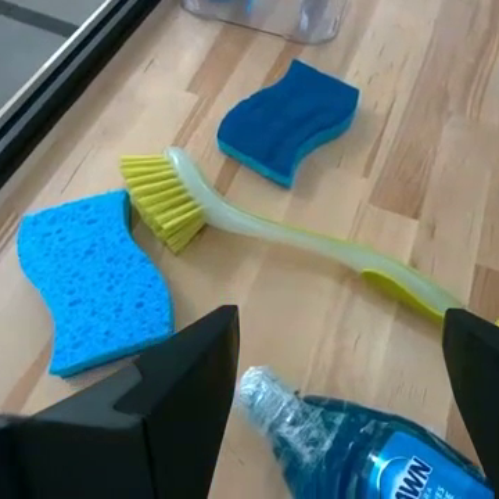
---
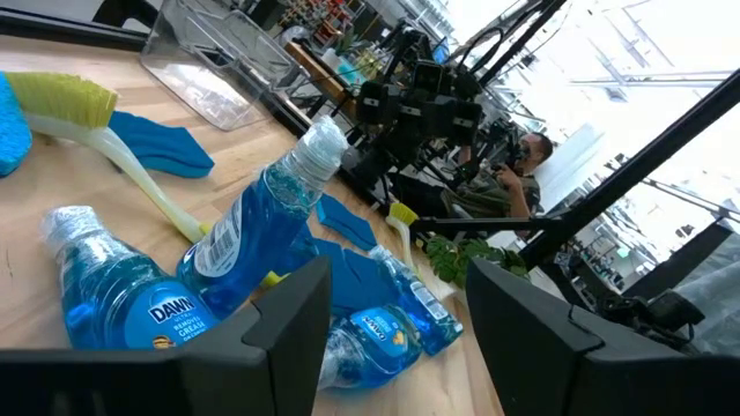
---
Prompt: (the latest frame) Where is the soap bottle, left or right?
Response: left

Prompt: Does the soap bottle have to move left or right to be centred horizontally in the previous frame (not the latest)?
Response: left

